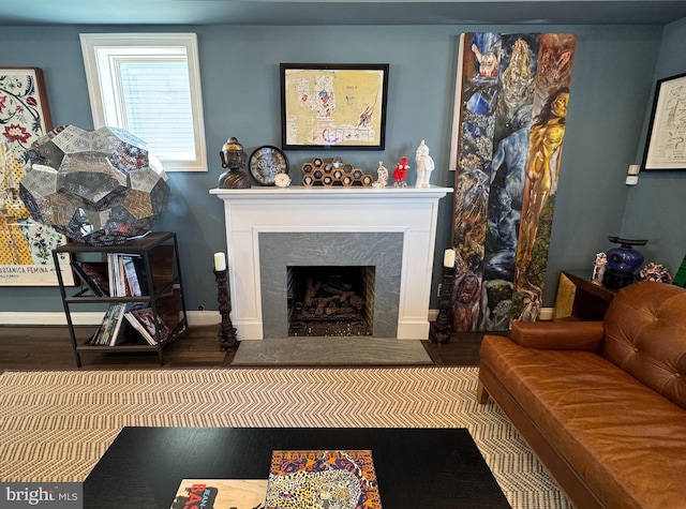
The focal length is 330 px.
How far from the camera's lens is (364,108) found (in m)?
2.43

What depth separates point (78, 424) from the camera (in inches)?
70.2

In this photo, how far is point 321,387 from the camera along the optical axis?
210 centimetres

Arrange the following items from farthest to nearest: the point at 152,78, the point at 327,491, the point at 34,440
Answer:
1. the point at 152,78
2. the point at 34,440
3. the point at 327,491

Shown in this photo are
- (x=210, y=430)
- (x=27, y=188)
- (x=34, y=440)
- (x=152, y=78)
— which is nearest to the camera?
(x=210, y=430)

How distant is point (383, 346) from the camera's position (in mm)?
2555

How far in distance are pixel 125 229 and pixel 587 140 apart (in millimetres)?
3479

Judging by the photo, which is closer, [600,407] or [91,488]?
[91,488]

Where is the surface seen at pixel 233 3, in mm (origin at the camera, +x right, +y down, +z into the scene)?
(-662, -1512, 1959)

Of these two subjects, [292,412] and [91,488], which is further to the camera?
[292,412]

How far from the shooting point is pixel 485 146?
247 cm

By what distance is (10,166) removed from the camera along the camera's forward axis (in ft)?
8.23

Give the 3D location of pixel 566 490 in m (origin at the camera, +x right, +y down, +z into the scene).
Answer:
(0.87, 0.92, 1.27)

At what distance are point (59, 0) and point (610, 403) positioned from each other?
11.6ft

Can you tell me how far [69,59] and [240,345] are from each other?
245 cm

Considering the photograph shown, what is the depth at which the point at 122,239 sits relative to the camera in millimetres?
2203

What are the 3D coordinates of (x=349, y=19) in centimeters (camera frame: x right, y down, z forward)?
(5, -160, 222)

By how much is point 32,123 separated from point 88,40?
77 cm

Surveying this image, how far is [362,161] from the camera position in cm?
255

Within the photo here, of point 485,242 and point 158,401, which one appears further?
point 485,242

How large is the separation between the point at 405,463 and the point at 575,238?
8.39 feet

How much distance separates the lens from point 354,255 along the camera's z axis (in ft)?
8.23

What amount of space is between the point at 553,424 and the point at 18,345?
11.8 feet
